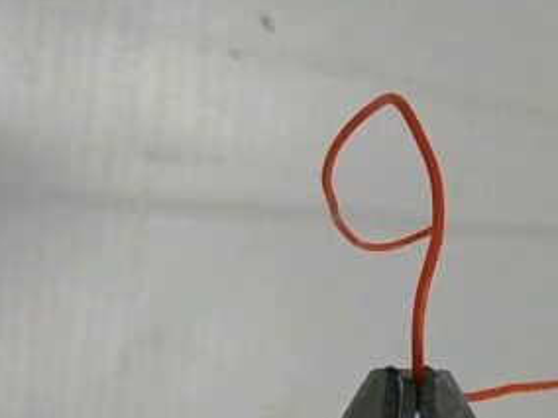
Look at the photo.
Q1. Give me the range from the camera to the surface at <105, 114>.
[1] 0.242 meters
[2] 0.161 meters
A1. [1]

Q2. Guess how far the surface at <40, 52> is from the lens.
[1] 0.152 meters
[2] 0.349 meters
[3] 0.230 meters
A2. [3]

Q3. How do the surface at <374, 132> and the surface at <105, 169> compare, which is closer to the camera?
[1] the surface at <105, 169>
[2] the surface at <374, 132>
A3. [1]

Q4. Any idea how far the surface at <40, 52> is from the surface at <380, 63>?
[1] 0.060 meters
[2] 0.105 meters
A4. [2]

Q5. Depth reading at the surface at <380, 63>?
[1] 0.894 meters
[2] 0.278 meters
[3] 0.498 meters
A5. [2]

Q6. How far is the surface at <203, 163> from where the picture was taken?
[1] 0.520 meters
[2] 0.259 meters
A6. [2]

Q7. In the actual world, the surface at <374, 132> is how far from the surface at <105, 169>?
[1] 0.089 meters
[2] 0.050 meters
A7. [1]

